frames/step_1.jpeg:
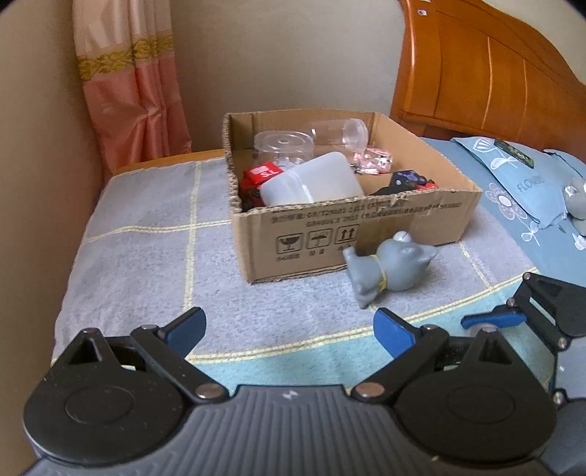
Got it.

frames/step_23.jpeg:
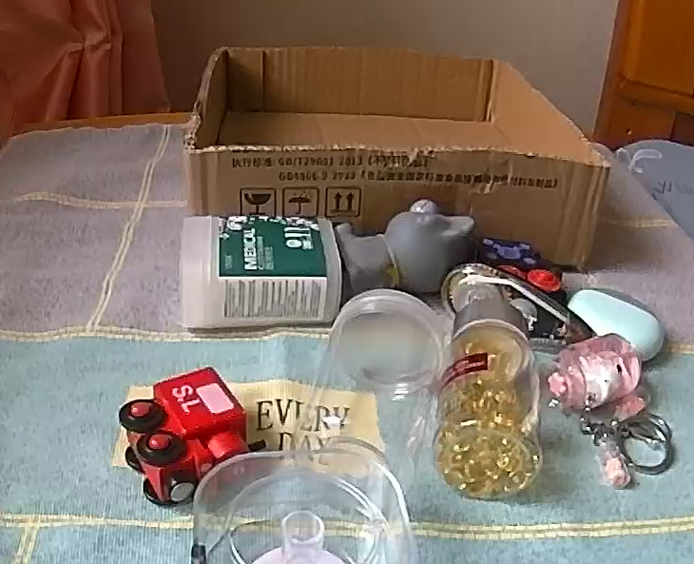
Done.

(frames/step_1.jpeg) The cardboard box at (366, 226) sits 22.0 cm from the camera.
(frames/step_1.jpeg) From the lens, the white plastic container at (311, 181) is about 22.5 cm away.
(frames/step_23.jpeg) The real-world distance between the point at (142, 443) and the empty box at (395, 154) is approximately 21.6 cm.
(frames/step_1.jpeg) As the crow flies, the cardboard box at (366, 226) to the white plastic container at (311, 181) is 6.0 cm.
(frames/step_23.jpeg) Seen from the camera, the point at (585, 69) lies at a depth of 114.0 cm.
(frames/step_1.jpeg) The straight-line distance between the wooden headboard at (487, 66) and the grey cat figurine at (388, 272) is 101.5 cm.
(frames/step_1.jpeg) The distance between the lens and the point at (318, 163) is 23.9 cm.
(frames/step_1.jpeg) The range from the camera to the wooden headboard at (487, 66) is 62.3 cm.
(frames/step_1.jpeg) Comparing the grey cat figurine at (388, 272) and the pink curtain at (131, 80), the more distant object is the pink curtain.
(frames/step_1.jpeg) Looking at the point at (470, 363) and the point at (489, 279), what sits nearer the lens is the point at (470, 363).
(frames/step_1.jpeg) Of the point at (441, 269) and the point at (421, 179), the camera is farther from the point at (421, 179).
